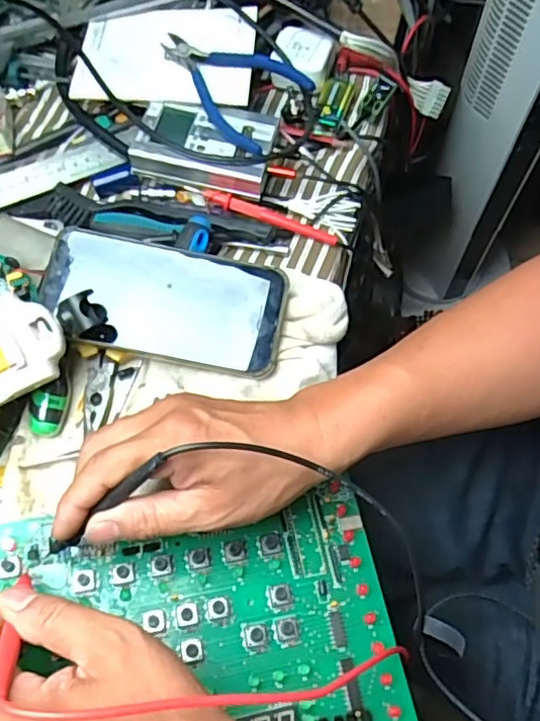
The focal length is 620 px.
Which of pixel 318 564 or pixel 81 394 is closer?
pixel 318 564

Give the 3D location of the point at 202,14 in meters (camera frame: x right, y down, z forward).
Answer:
(-0.055, -0.284, 0.523)

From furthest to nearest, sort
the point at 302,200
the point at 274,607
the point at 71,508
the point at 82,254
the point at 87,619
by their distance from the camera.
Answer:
the point at 302,200
the point at 82,254
the point at 274,607
the point at 71,508
the point at 87,619

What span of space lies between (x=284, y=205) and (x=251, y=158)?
44 millimetres

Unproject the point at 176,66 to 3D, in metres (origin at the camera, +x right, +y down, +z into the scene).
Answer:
(-0.073, -0.230, 0.496)

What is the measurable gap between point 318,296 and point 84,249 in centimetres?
16.6

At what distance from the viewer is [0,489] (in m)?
0.42

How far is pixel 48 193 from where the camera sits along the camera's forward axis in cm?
49.5

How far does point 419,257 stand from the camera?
1107mm

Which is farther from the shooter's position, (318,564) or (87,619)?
(318,564)

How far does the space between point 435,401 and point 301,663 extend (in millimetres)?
165

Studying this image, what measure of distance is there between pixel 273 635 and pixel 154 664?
9.9 cm

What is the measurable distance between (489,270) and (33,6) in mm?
918

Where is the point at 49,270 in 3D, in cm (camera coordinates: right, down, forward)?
(-15.0, -6.1, 43.0)

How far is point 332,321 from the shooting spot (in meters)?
0.45

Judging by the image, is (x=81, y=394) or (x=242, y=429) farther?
(x=81, y=394)

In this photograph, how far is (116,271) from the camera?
1.409ft

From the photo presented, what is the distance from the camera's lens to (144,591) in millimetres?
350

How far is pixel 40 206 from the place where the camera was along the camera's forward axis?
0.49 metres

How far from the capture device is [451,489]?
438mm

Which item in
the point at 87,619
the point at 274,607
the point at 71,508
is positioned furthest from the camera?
the point at 274,607

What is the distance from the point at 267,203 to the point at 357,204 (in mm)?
73

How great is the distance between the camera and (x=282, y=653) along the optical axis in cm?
33.8
